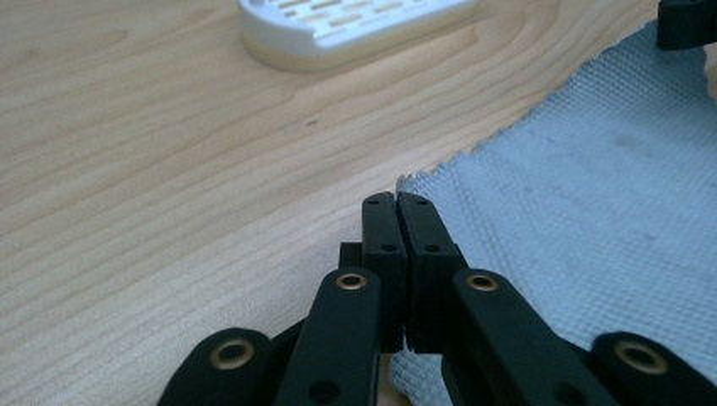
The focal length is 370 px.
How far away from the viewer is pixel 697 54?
0.184 m

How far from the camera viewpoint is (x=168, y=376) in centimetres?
11.1

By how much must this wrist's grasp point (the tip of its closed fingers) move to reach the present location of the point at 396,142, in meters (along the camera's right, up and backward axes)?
(0.008, 0.036, -0.059)

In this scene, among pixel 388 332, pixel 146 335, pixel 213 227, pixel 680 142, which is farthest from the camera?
pixel 680 142

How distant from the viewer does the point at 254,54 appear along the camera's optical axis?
195 mm

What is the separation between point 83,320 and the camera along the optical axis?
11.6 cm

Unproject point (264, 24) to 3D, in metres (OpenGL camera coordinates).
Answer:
(-0.045, 0.086, -0.175)

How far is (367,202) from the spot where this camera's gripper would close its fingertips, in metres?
0.011

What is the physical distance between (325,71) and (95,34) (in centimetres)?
12.6

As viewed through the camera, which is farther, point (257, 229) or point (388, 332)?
point (257, 229)

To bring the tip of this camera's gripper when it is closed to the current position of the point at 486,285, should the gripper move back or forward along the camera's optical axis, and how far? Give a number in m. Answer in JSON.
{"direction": "back", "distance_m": 0.041}

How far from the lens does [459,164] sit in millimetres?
168

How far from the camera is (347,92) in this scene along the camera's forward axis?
0.622 ft

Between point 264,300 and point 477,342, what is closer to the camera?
point 477,342

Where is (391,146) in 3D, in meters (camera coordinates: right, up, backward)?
(0.015, 0.027, -0.171)

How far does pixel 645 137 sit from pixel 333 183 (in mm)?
165

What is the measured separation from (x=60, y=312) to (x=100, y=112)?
0.093m

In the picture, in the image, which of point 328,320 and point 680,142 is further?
point 680,142

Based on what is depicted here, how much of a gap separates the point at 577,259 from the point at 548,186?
0.117 feet

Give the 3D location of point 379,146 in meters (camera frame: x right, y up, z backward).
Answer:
(0.010, 0.026, -0.171)

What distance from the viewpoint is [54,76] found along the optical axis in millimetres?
175

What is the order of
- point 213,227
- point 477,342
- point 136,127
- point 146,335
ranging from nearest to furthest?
point 477,342, point 146,335, point 213,227, point 136,127

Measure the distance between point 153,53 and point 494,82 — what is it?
0.186 meters

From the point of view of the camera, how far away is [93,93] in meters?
0.171

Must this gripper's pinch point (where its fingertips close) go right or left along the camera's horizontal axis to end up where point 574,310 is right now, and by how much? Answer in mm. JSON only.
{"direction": "right", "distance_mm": 63}

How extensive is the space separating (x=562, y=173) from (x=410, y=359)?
0.402ft

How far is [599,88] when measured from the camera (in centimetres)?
19.5
